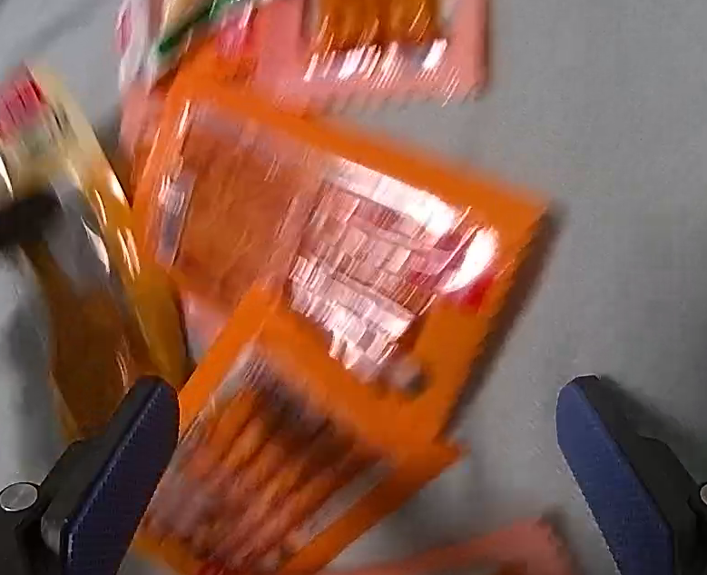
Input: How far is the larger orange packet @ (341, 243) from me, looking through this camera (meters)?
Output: 0.151 meters
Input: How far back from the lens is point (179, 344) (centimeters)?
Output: 18.2 centimeters
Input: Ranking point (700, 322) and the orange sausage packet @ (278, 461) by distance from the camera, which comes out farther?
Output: the orange sausage packet @ (278, 461)
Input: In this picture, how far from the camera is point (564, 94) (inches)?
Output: 5.1 inches
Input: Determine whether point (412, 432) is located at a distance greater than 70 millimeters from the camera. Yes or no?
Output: yes
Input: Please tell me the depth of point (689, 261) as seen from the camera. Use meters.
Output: 0.114 meters
